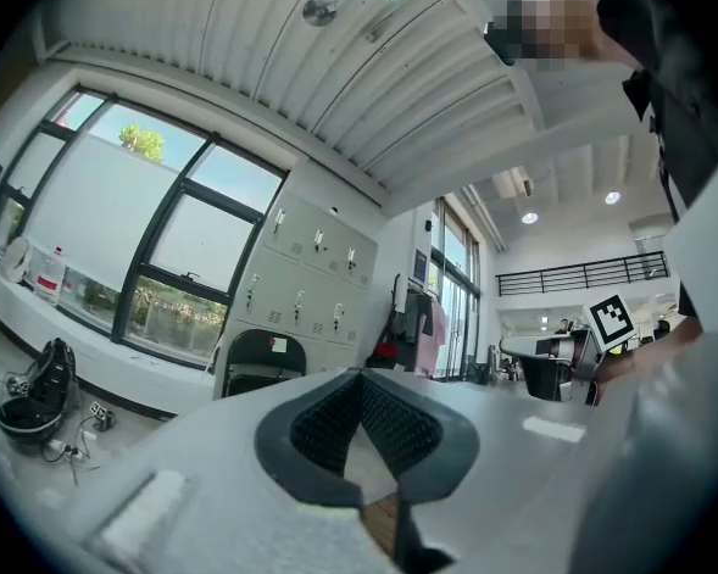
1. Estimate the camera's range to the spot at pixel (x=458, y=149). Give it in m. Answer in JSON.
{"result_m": 1.407}
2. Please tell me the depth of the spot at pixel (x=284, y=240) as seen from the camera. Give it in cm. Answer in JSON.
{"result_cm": 106.4}
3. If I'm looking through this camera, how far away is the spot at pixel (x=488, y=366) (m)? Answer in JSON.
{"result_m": 4.071}
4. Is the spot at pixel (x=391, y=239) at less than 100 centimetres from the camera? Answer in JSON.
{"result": false}
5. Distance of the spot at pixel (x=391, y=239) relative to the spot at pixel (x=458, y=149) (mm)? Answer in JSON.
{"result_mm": 1323}
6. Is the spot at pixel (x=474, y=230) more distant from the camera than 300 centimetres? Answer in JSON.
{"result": true}
